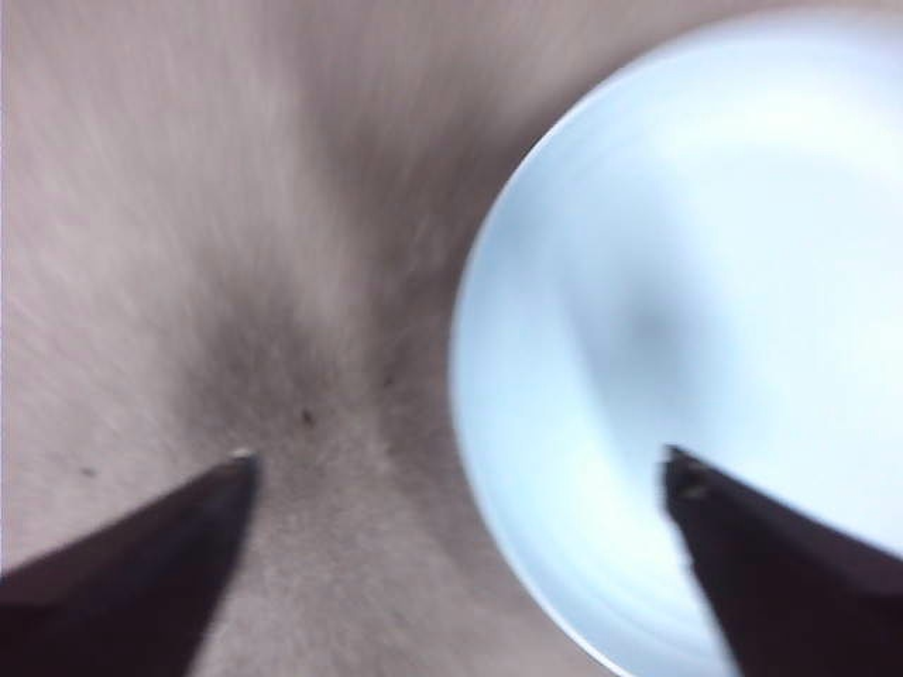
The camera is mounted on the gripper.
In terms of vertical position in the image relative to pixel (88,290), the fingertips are further down.
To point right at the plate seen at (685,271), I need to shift 7.1 centimeters to the right and 1.9 centimeters up.
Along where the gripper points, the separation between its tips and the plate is 9.8 centimeters.
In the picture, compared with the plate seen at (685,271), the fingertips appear lower.
